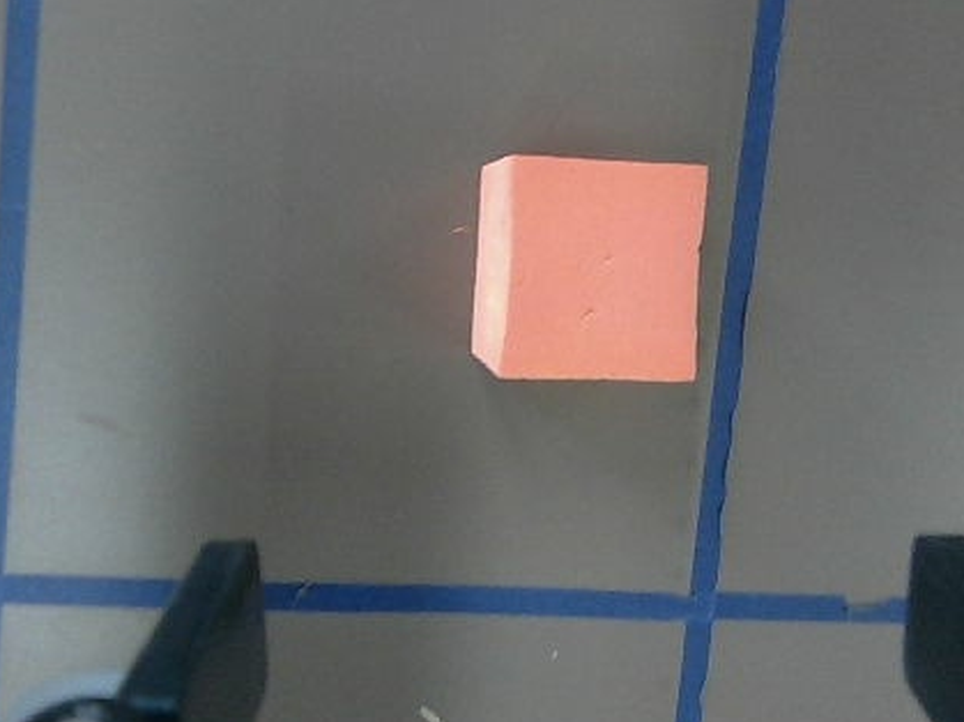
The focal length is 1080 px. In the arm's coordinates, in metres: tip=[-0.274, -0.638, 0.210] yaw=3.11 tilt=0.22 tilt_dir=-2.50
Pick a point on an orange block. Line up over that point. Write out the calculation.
Orange block: pixel (590, 242)
Where the gripper would land: (449, 381)
Error right in the picture ≈ 0.035 m
Error up in the picture ≈ 0.046 m
Picture right, in the arm's axes = (cos(yaw), sin(yaw)) = (cos(3.11), sin(3.11)) = (-1.000, 0.032)
Picture up, in the arm's axes = (-sin(yaw), cos(yaw)) = (-0.032, -1.000)
Move = error right × picture right + error up × picture up = 0.035 × (-1.000, 0.032) + 0.046 × (-0.032, -1.000) = (-0.036, -0.045) m
Target = tip + move = (-0.274, -0.638) + (-0.036, -0.045) = (-0.310, -0.683) m
Length of the move = √((-0.036)² + (-0.045)²) = 0.058 m
Lined up to begin with (within 0.02 m)? 0.058 ≥ 0.02, so no
